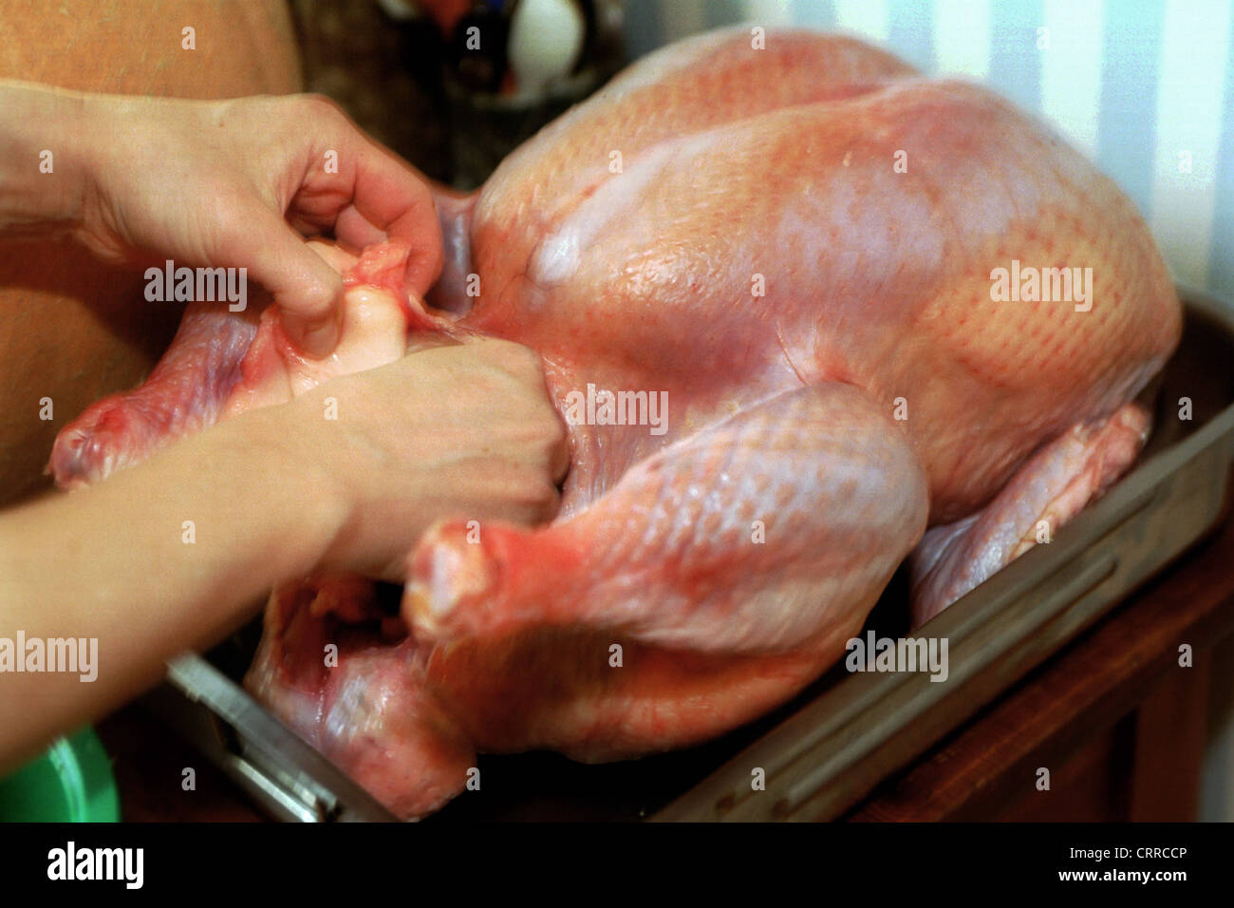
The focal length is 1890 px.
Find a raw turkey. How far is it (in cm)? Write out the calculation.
Pixel: (760, 376)
Edges: (251, 678), (1114, 194)
Size in pixels = sqrt((1114 - 251)^2 + (678 - 194)^2) = 989 px
Real size: about 38.0 cm
Depth = focal length * real size / size in pixels = 1890 * 38.0 / 989 = 72.6 cm
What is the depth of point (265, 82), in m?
0.857
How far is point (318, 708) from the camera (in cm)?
72.7
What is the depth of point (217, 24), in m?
0.826
